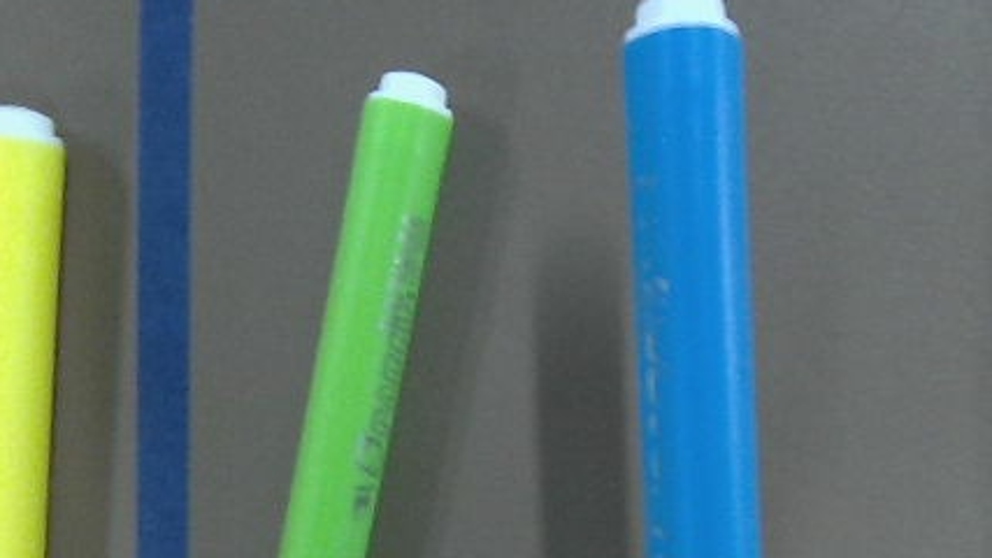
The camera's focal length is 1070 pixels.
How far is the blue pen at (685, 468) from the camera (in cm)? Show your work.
Physical size ≈ 1.5 cm
Opposite edges: (642, 470), (758, 466)
Apparent size = √((758 − 642)² + (470 − 466)²) = 116 px
Depth = focal length × physical size ÷ apparent size = 1070 × 1.5 ÷ 116 = 13.8 cm
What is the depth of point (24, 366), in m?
0.195
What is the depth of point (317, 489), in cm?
19.1
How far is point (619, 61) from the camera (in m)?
0.198
